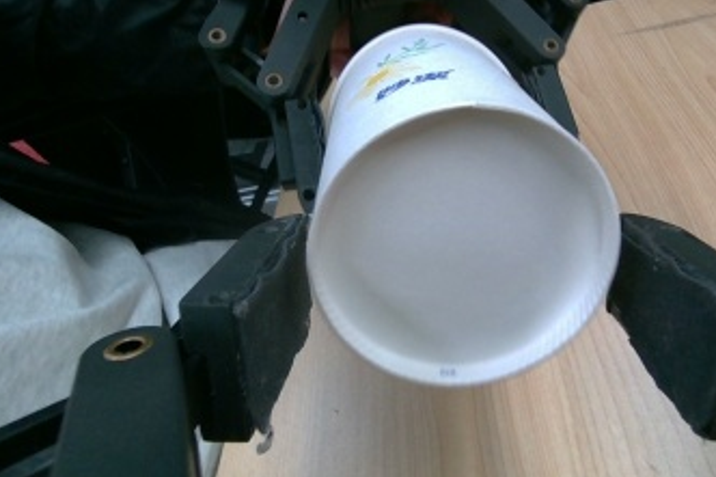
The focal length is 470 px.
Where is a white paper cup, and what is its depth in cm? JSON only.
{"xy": [464, 232], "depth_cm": 8.1}
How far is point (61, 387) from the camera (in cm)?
25.3
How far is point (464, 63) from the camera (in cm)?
9.2
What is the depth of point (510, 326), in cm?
9.6
